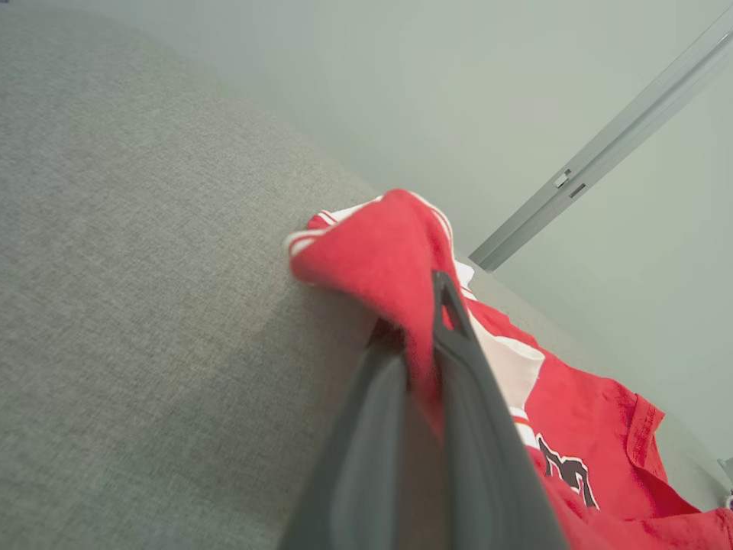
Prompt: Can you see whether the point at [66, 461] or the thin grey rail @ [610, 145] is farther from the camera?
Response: The thin grey rail @ [610, 145].

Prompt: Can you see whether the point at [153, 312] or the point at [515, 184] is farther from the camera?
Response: The point at [515, 184].

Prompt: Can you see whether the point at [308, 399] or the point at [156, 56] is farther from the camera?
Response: The point at [156, 56].

